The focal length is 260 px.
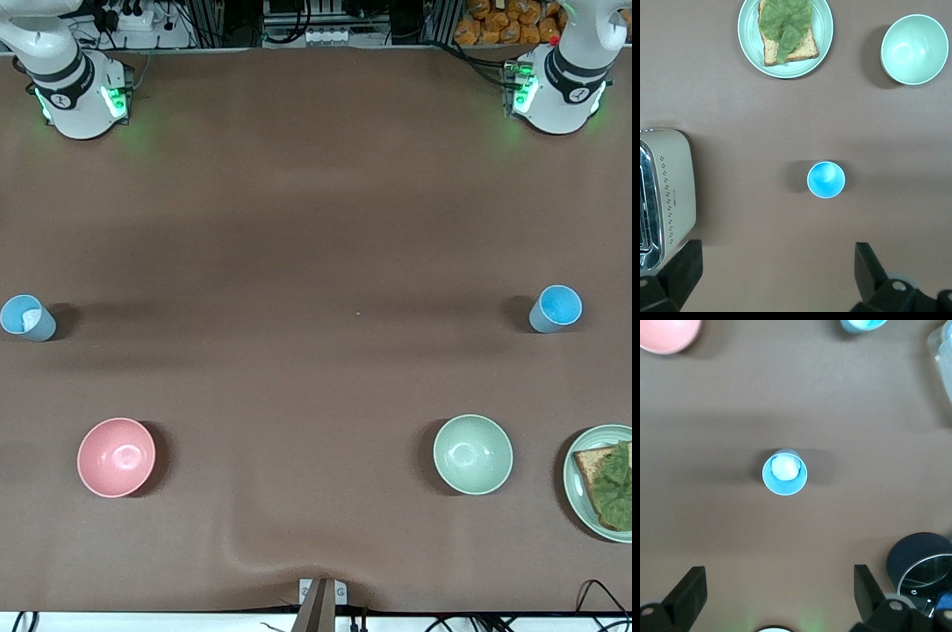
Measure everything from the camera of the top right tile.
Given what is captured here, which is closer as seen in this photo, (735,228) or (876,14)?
(876,14)

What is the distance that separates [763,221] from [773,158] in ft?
0.517

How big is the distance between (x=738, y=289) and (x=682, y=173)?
0.343 metres

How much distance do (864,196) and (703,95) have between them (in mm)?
441

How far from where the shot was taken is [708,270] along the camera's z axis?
65.1 centimetres

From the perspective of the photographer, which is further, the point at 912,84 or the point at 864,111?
the point at 864,111

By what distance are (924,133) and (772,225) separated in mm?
418

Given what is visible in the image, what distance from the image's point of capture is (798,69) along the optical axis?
0.563 meters

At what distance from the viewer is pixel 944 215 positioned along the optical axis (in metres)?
0.631

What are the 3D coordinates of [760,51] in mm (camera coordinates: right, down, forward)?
(-77, -225, 558)

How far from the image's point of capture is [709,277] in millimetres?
654

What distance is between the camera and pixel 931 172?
24.16 inches

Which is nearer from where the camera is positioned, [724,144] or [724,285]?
[724,144]

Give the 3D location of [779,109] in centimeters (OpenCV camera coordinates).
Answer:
(-3.7, -10.5, 58.9)

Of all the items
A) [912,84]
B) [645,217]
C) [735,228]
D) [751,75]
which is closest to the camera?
[645,217]

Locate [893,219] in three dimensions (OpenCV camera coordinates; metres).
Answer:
(0.238, 0.155, 0.632)

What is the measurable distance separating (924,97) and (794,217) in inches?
16.13

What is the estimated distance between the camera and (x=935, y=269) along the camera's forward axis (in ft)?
2.145

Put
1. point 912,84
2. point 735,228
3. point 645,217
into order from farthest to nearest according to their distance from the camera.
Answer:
point 735,228, point 912,84, point 645,217

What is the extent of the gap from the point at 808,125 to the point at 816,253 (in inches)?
12.58

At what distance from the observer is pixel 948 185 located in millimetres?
619

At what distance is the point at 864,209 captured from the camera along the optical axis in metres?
0.627

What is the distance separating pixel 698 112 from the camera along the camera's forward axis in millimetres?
588
